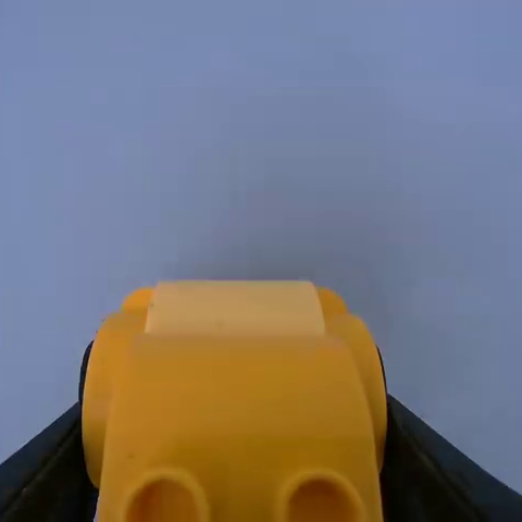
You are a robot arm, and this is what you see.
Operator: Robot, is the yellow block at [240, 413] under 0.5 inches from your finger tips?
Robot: No.
